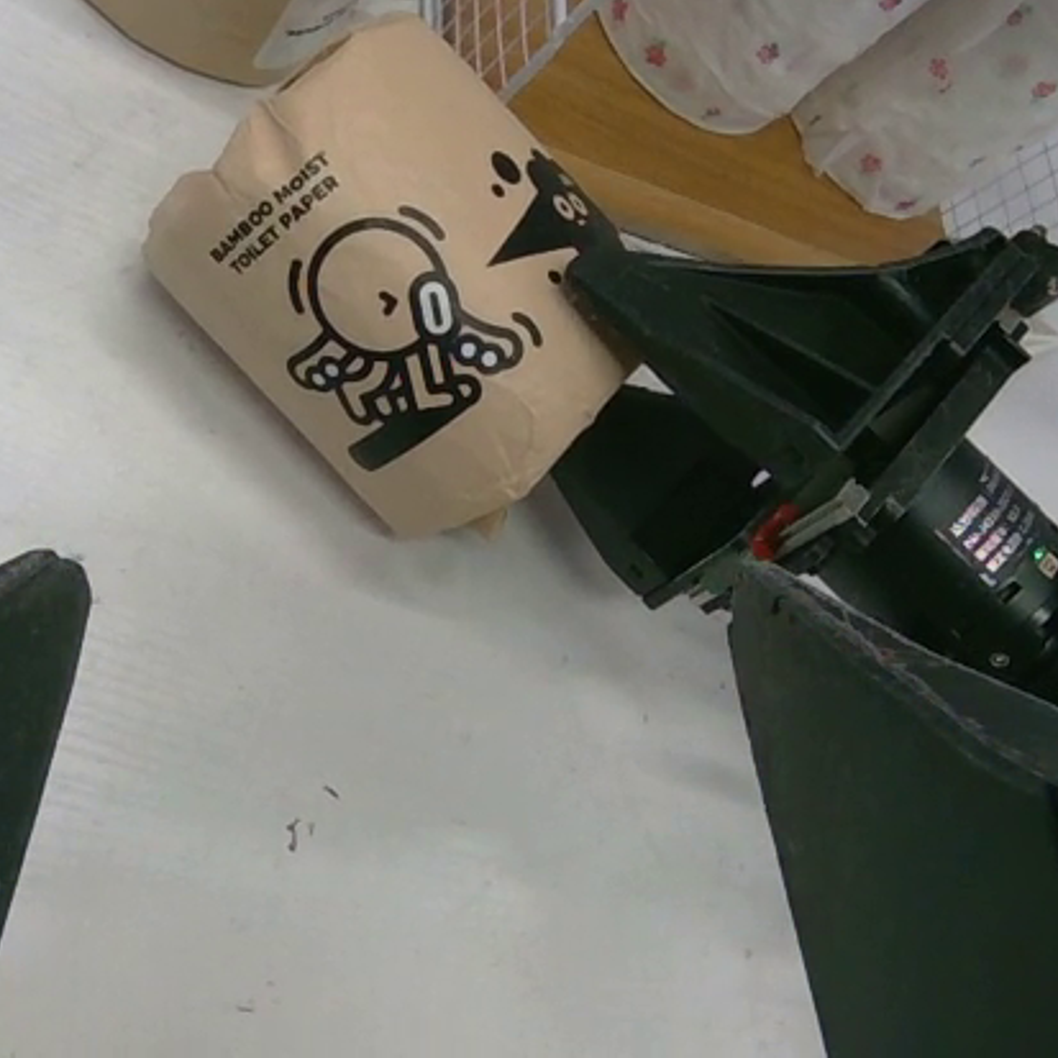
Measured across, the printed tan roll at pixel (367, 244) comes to 11.3 cm.
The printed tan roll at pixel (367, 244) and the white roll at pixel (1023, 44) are 32.0 cm apart.
